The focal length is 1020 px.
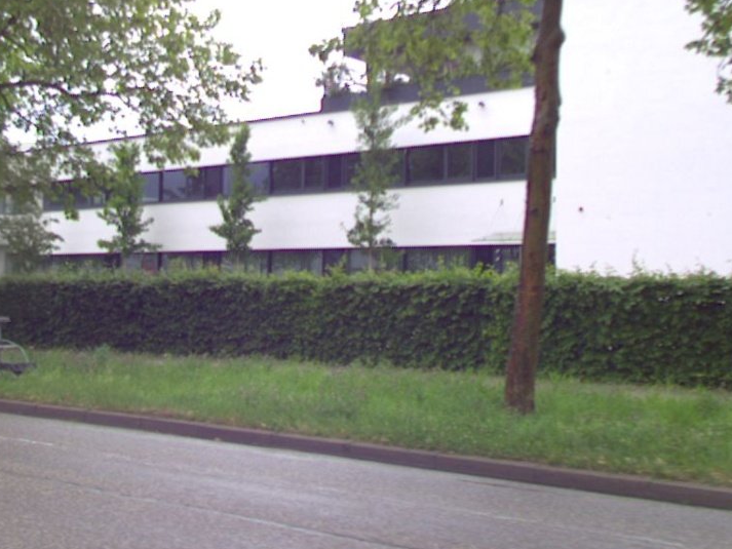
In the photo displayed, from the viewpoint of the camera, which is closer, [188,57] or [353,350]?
[353,350]

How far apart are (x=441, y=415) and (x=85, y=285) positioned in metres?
12.7

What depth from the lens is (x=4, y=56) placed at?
19.6 m

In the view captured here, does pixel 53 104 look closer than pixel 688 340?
No

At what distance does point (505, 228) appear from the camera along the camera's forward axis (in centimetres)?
3291

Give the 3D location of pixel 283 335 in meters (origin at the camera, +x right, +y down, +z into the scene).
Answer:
(-1.55, 1.08, 18.80)

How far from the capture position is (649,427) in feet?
33.7

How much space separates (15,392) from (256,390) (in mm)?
3606

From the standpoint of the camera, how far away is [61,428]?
1228cm

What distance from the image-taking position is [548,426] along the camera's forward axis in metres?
10.7

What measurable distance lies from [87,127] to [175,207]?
23.5 metres

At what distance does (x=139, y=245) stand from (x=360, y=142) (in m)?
11.7

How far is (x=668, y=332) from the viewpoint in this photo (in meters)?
15.3

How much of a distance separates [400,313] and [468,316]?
1.17 meters

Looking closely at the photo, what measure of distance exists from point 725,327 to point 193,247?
93.2 feet

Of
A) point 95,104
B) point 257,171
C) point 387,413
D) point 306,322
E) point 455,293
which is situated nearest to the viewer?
point 387,413

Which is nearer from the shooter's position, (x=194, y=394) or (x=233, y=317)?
(x=194, y=394)

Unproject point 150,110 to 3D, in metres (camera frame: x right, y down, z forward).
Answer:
(-4.68, -3.45, 21.71)

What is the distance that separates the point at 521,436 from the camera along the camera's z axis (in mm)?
10290

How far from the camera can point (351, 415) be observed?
11.5 meters

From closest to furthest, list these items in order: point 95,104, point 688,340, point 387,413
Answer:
point 387,413, point 688,340, point 95,104

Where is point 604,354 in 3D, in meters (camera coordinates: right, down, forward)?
(3.45, 1.15, 15.72)

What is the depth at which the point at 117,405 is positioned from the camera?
42.0 ft
